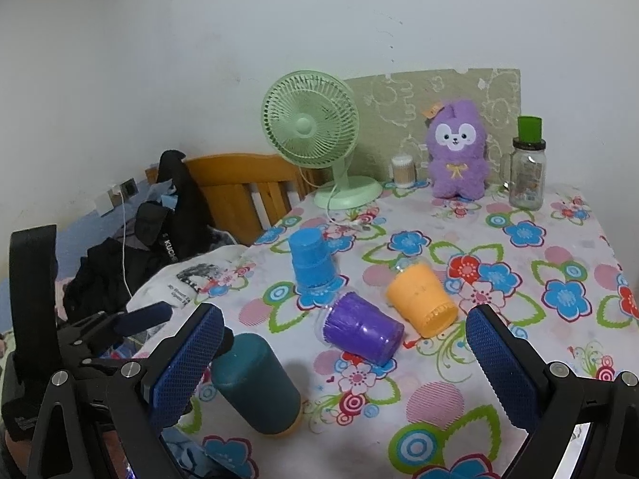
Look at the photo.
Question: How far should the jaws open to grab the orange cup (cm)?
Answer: Just about 5.8 centimeters.

